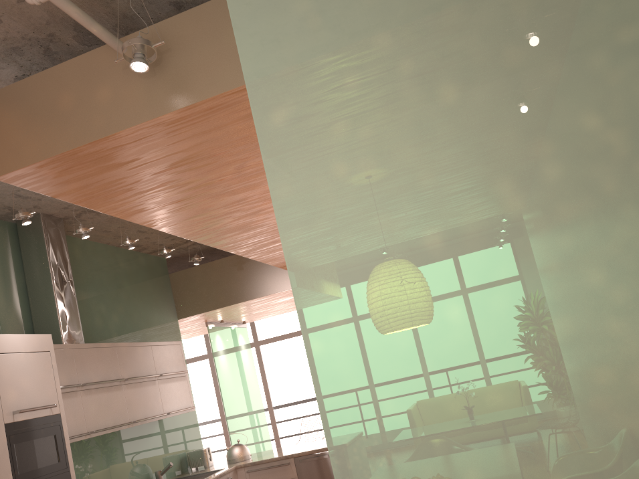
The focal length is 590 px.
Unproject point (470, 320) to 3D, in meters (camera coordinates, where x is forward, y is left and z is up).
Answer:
(1.02, -0.26, -0.14)

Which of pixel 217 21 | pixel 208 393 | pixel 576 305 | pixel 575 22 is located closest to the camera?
pixel 576 305

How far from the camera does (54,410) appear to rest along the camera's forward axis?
377cm

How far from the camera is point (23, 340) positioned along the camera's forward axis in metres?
3.71

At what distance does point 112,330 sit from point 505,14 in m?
5.42

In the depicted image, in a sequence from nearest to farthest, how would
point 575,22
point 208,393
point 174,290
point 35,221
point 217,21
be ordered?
1. point 575,22
2. point 217,21
3. point 35,221
4. point 174,290
5. point 208,393

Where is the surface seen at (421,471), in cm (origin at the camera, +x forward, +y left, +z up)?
(101, -18, -41)

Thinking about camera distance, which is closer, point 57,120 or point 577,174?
point 577,174

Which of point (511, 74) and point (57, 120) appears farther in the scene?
point (57, 120)

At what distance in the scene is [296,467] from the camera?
5.68 m

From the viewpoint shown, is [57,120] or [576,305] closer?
[576,305]

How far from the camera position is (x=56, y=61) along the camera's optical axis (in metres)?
3.02

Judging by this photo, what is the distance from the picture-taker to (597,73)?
3.39 ft

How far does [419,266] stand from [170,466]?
5.30 m

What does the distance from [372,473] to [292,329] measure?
407 inches

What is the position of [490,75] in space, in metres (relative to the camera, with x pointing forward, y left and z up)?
(1.08, -0.30, 0.29)

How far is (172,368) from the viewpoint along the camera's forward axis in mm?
5905

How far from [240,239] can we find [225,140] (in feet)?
6.32

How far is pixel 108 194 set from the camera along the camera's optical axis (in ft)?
10.5

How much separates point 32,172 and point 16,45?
23.9 inches

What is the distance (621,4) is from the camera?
104 centimetres

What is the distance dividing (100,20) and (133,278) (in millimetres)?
4022

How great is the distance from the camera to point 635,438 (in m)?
0.93
